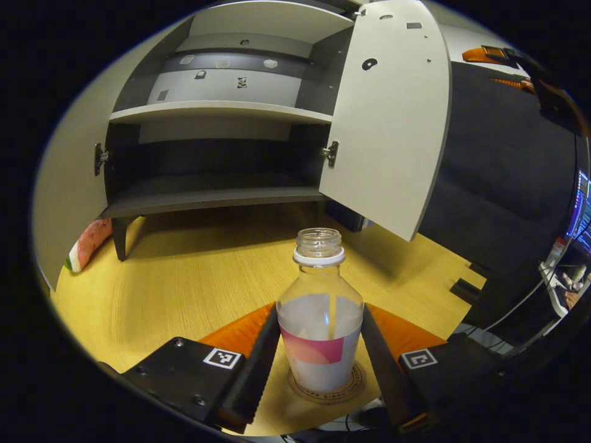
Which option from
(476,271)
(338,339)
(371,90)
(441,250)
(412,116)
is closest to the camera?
(338,339)

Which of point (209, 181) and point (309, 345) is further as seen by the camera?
point (209, 181)

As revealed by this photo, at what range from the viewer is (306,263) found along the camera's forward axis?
0.108 m

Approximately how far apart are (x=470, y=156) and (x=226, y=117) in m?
1.172

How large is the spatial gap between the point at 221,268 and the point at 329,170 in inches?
12.24

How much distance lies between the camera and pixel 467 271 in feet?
1.241

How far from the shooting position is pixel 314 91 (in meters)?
0.463

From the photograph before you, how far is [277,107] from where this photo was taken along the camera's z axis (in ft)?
1.016

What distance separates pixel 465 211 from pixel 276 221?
1035mm

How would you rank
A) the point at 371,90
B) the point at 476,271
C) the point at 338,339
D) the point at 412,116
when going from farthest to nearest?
the point at 476,271
the point at 371,90
the point at 412,116
the point at 338,339

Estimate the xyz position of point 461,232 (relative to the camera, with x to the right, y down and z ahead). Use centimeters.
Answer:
(94.5, 7.3, 83.4)

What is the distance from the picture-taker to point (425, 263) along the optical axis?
41.7 cm

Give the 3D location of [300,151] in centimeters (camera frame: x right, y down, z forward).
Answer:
(1.0, -22.9, 53.6)

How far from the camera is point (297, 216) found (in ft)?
1.926

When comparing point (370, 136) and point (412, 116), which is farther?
point (370, 136)

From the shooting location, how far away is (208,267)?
34.7 centimetres

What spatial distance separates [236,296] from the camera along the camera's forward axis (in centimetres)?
29.2

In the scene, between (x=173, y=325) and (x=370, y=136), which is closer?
(x=173, y=325)

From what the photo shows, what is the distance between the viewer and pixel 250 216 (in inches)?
22.01

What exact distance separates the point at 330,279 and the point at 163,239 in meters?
0.457

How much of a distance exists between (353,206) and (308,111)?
236mm

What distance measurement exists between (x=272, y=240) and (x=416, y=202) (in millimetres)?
327

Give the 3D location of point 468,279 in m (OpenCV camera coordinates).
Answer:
(0.448, 0.177, 0.345)
